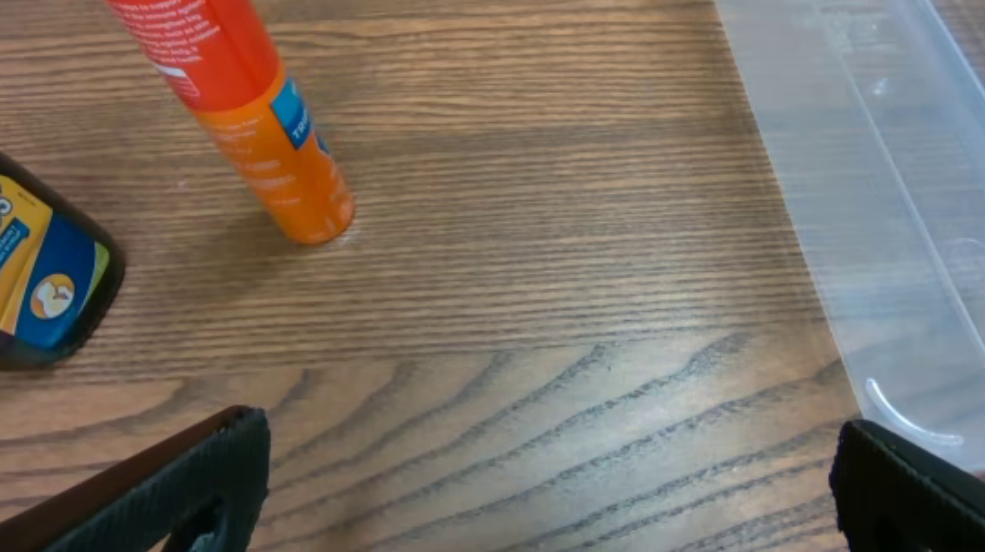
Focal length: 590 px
Tell me the along-axis distance from the gripper's tips to the dark bottle located at <44, 258>. 0.08 m
In the wrist-mounted camera's frame, is an up or a down shift needed to point at the container located at <933, 60>? up
The gripper must shift which way to line up with the container located at <933, 60>, left or right? right
Could you work out how far sideways the hand must move to line up with the dark bottle located at <44, 258>? 0.15 m to the left
how far do I still have to push forward to be even with the container located at <933, 60> 0.20 m
